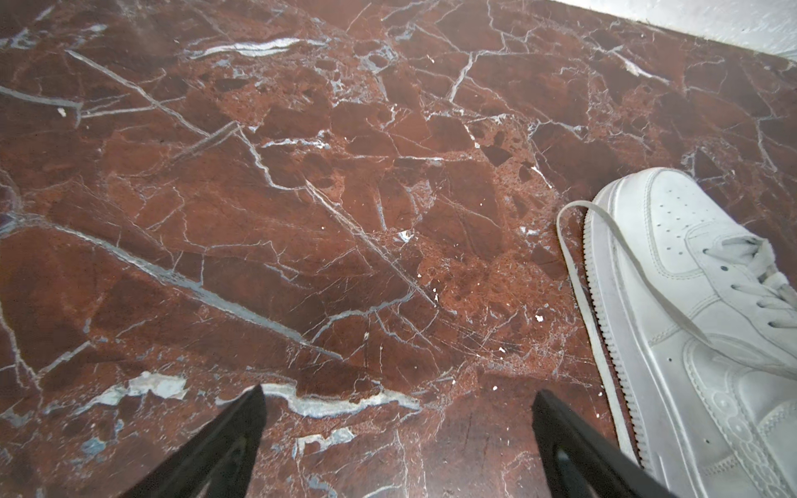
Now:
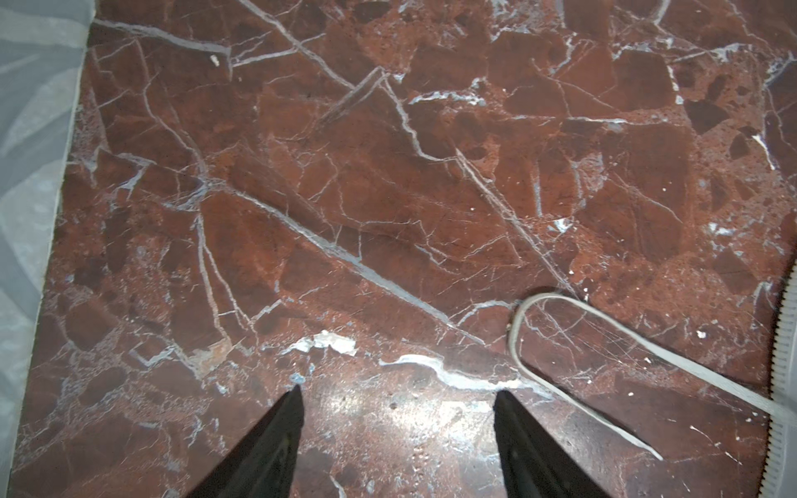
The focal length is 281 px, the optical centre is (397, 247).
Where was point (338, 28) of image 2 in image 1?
[198, 93]
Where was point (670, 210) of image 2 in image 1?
[489, 219]
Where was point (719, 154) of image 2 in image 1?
[513, 179]
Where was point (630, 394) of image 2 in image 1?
[494, 387]
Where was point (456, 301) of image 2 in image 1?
[310, 315]
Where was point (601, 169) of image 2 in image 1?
[430, 192]
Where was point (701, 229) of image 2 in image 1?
[515, 231]
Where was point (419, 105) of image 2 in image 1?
[271, 148]
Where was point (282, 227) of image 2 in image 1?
[109, 258]
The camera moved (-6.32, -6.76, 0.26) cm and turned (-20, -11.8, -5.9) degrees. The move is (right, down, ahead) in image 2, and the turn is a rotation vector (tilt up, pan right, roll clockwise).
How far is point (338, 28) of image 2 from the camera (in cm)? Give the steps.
In image 1: (198, 93)
Lens distortion: small, but non-square pixels can throw off triangulation
Depth ≈ 20.9 cm
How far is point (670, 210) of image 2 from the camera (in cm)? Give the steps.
In image 1: (489, 219)
Lens distortion: small
Corrected for the turn = (489, 219) rotated by (20, 11.8, 5.9) degrees = (582, 118)
Shift in y = 118 − 210 = -92 px
Pixels from centre = 118 − 247 = -129 px
Depth = (focal length × move down − pixels from centre × move ahead) / shift = (281 × (-6.76) − (-129) × 0.26) / (-92) = (-1899.56 − (-33.54)) / (-92) = -1866.02 / (-92) = 20.3 cm
